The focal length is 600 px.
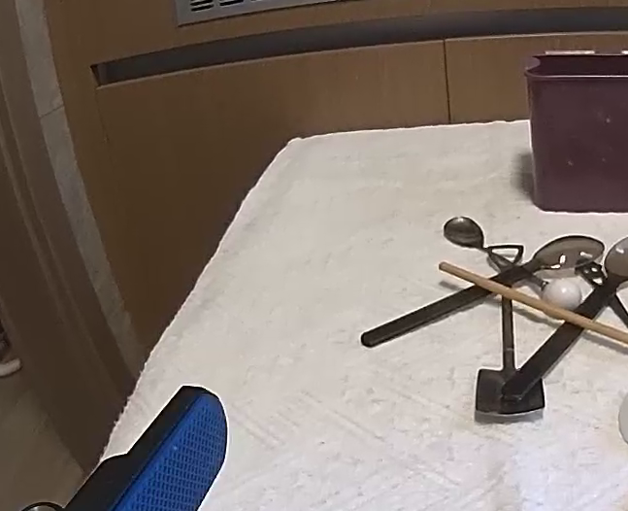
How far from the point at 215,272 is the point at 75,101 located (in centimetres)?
45.3

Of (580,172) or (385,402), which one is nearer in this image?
(385,402)

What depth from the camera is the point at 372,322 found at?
344 millimetres

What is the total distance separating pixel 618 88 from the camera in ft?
1.152

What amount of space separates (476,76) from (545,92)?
24.4cm

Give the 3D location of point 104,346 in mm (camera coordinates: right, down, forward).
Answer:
(-308, 130, 822)

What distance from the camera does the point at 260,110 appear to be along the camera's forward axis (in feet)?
2.244

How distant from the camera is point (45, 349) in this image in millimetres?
798

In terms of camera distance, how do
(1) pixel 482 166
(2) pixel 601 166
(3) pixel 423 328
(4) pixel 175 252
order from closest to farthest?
(3) pixel 423 328
(2) pixel 601 166
(1) pixel 482 166
(4) pixel 175 252

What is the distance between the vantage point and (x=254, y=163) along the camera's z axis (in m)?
0.720

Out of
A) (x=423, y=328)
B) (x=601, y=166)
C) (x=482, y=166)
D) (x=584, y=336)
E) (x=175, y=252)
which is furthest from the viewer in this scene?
(x=175, y=252)

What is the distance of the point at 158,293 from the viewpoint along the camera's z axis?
0.862m

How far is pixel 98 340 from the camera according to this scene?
811mm

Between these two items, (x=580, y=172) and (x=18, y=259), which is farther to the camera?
(x=18, y=259)

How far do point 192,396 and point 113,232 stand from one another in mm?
766

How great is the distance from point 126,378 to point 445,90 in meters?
0.616

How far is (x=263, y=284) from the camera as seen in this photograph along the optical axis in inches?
15.93

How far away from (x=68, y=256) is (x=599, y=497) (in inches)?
27.94

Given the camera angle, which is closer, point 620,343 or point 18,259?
point 620,343

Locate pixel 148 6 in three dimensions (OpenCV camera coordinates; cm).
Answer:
(-21.2, -28.5, 65.4)

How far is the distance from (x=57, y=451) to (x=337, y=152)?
2.743 feet

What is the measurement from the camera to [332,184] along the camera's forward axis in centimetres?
52.9

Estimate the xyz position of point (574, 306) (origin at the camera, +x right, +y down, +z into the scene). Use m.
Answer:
(0.143, 0.030, 0.308)
